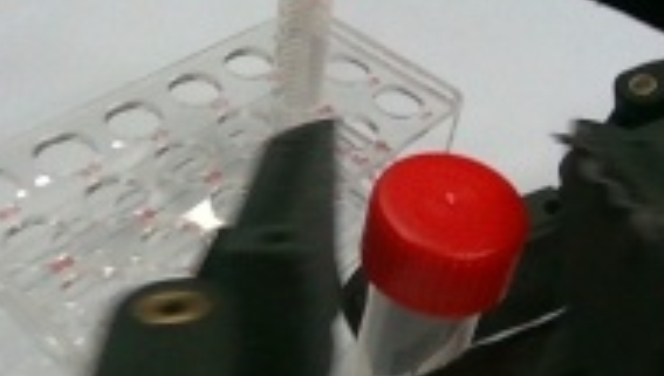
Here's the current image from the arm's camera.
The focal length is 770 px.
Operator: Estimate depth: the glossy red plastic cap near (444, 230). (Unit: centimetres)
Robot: 9.5 cm
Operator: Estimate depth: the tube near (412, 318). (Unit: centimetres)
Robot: 10.1 cm
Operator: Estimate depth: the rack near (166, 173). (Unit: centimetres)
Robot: 22.5 cm
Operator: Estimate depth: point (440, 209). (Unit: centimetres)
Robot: 9.8 cm
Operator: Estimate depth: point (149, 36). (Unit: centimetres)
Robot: 39.4 cm
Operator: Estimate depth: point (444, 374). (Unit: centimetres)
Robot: 11.2 cm
